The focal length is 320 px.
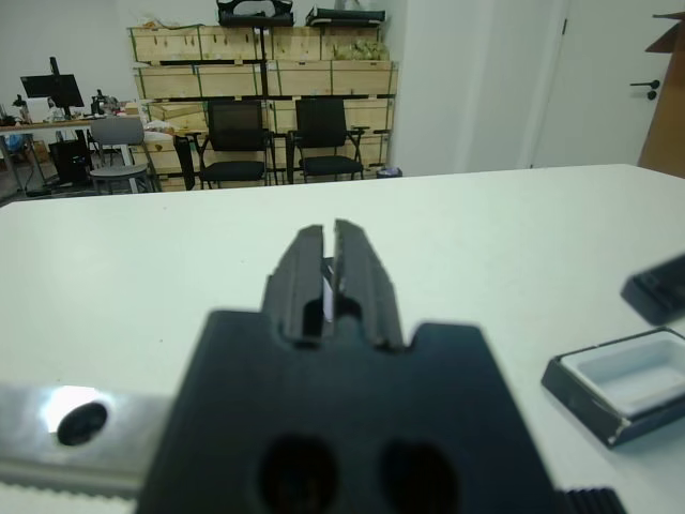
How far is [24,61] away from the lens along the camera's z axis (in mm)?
2880

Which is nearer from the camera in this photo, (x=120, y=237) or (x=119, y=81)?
(x=120, y=237)

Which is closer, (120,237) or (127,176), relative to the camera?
(120,237)

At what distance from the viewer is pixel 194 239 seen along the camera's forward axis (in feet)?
1.340

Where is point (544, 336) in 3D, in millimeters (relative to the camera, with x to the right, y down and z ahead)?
(169, 60, 244)

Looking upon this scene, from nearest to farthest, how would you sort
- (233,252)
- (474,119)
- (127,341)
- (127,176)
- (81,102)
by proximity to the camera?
(127,341)
(233,252)
(127,176)
(474,119)
(81,102)

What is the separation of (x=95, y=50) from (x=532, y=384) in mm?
4107

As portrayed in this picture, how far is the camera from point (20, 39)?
279.7 cm

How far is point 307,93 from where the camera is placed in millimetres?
2572

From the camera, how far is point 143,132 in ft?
7.950

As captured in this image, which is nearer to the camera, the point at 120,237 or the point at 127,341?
the point at 127,341

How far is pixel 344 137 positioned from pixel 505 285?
7.902ft

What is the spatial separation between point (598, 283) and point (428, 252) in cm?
16.5

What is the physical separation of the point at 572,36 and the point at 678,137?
1.098 metres

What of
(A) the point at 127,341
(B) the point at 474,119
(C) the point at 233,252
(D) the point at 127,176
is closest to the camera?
(A) the point at 127,341

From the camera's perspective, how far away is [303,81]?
99.83 inches

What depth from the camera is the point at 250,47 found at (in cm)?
249.7

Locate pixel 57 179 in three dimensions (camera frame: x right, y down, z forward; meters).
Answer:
(-2.562, -0.758, 2.964)

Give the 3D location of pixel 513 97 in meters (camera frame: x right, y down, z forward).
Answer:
(1.388, -1.199, 2.334)

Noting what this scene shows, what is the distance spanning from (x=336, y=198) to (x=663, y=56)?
7.249 ft

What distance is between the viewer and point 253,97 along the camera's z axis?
2.634m

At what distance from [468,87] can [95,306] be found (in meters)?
2.751

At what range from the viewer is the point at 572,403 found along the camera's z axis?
178mm
